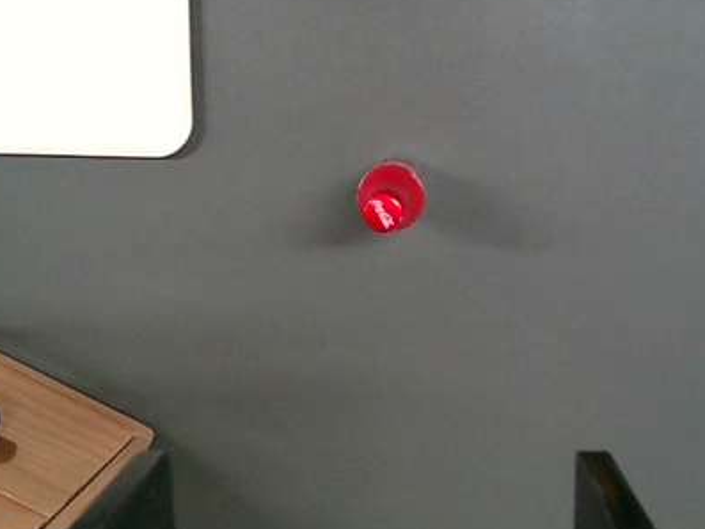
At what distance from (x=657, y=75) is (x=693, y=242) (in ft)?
0.527

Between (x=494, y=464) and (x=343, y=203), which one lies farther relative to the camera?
(x=494, y=464)

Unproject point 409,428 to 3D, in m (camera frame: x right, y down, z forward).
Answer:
(0.058, 0.165, 0.694)

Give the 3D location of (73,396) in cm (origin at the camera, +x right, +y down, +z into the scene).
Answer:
(-27.4, 13.0, 70.8)

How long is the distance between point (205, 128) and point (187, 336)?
0.205m

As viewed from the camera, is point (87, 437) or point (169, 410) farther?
point (169, 410)

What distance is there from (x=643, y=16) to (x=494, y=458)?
44.8 centimetres

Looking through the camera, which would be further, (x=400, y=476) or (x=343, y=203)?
(x=400, y=476)

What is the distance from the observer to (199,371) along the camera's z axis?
0.703m

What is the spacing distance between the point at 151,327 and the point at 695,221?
53.5cm

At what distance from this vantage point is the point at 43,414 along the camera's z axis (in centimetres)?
66.3

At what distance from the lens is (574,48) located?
0.594m

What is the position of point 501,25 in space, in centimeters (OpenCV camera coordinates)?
(13.4, -21.5, 59.7)

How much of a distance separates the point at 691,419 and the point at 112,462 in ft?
1.816

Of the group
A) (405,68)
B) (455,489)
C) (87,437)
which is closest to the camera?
(405,68)

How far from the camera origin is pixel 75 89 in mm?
650

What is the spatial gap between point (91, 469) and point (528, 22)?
55.2 centimetres

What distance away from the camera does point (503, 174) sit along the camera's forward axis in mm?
626

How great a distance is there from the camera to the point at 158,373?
0.709m

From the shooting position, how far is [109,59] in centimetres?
64.0

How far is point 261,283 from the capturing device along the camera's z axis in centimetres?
67.6

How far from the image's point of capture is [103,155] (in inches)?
25.99

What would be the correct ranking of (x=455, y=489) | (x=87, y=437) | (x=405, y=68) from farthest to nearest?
(x=455, y=489) > (x=87, y=437) > (x=405, y=68)
